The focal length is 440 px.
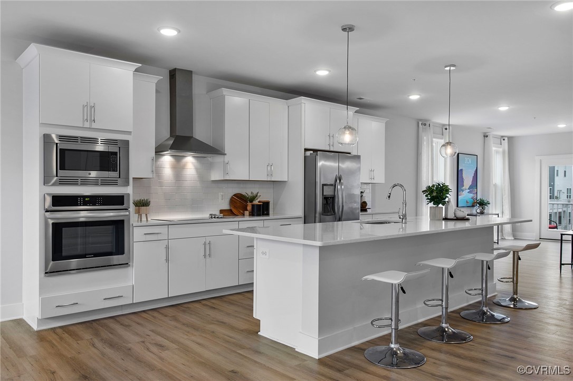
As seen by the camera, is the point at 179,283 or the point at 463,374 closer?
the point at 463,374

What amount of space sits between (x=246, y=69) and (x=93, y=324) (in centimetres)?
323

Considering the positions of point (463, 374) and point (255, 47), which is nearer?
point (463, 374)

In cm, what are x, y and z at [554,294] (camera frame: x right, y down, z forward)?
(320, 125, 521)

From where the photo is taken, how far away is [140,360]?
3.17 metres

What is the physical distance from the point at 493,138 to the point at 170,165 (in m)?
8.85

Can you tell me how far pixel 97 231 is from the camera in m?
4.14

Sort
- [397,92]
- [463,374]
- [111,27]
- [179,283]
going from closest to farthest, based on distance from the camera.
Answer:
[463,374], [111,27], [179,283], [397,92]

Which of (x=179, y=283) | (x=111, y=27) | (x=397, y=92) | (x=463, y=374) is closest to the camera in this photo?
(x=463, y=374)

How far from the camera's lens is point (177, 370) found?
3002mm

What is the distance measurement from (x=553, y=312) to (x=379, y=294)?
207 centimetres

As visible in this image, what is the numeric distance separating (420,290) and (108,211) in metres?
3.12

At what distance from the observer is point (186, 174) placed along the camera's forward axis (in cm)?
539

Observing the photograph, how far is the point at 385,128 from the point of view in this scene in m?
7.98

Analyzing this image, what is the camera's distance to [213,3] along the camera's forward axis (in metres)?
3.39

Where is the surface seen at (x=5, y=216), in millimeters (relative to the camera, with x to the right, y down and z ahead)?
(-2651, 248, 4105)

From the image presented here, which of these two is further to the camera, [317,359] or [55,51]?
[55,51]

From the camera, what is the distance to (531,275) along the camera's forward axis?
20.7ft

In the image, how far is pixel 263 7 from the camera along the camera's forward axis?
11.3ft

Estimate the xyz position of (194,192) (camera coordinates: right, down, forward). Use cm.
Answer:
(-115, 3, 546)

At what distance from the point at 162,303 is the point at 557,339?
3750 millimetres

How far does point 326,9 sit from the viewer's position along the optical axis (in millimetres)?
3490

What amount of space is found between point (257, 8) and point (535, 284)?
4.99 m
